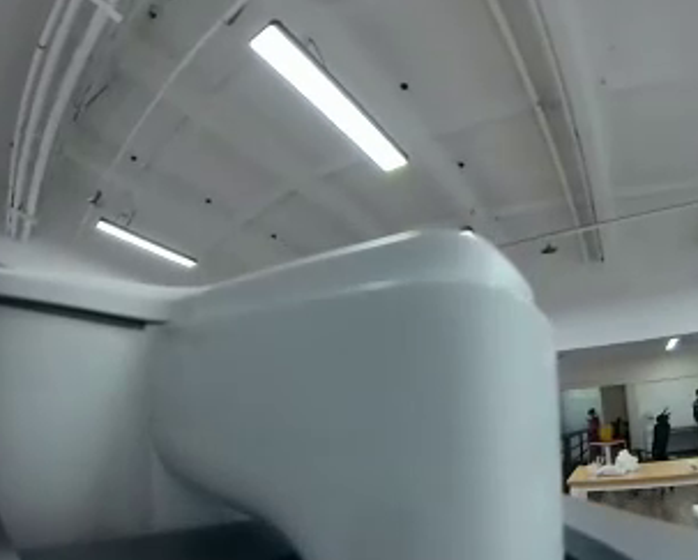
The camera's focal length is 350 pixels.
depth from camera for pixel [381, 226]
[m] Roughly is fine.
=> 4.3
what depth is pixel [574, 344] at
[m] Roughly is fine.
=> 3.6
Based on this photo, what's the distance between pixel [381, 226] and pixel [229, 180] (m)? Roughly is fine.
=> 1.8
